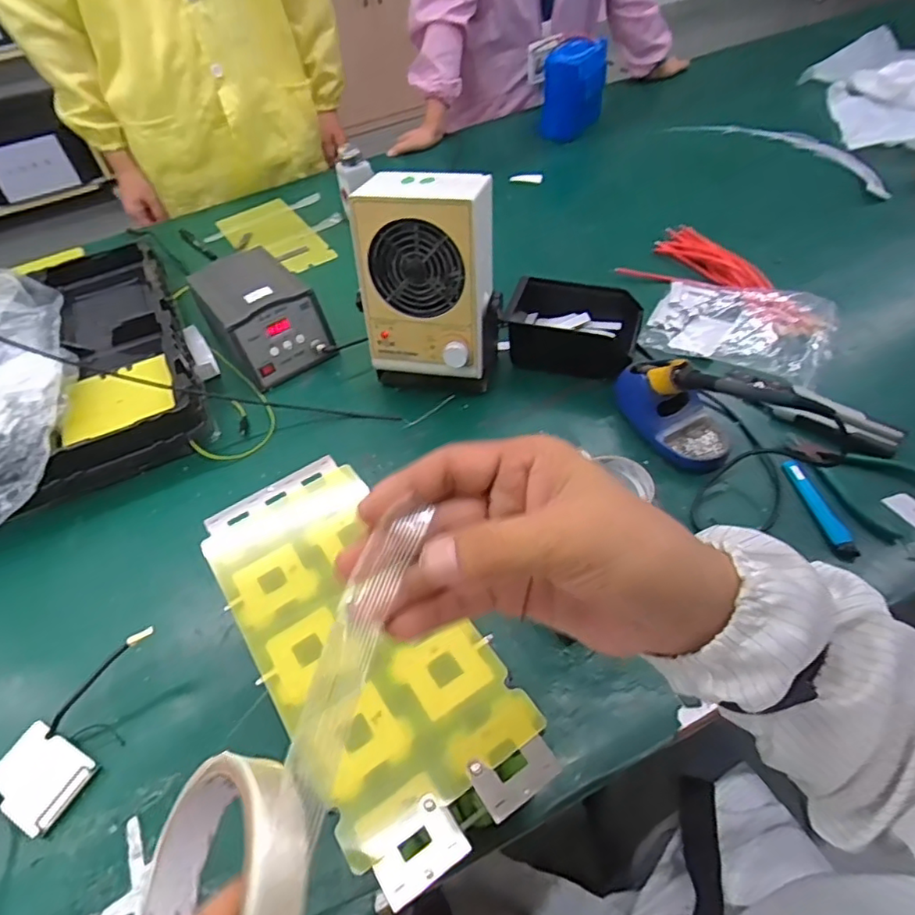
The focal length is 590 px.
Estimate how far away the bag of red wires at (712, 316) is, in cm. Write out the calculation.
Opposite edges: (616, 269), (815, 375)
Real size ≈ 33.2 cm
Size in the image = √((815 − 616)² + (375 − 269)²) = 225 px
Distance from the camera = focal length × real size ÷ size in the image = 590 × 33.2 ÷ 225 = 87.1 cm
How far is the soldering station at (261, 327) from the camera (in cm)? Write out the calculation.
Opposite edges: (231, 254), (299, 374)
Real size ≈ 19.9 cm
Size in the image = √((299 − 231)² + (374 − 254)²) = 138 px
Distance from the camera = focal length × real size ÷ size in the image = 590 × 19.9 ÷ 138 = 85.1 cm
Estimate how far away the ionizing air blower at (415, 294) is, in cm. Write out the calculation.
Opposite edges: (411, 170), (425, 381)
Real size ≈ 25.5 cm
Size in the image = √((425 − 411)² + (381 − 170)²) = 211 px
Distance from the camera = focal length × real size ÷ size in the image = 590 × 25.5 ÷ 211 = 71.3 cm
